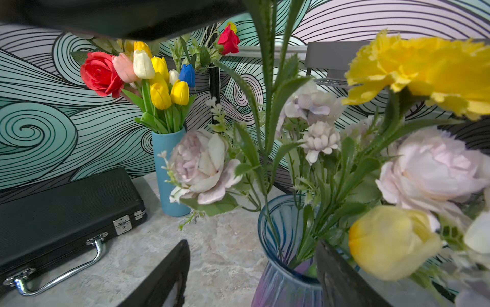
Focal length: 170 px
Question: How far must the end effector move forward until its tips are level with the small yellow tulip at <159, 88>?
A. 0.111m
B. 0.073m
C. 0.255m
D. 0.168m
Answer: C

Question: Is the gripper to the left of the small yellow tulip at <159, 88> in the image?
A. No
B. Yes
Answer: A

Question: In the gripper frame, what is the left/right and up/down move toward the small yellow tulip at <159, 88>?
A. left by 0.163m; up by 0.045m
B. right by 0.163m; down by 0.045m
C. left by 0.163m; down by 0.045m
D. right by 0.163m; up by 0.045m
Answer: A

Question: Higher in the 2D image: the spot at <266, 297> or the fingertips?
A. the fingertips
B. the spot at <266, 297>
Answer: A

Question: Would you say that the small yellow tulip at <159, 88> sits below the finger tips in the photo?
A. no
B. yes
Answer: A

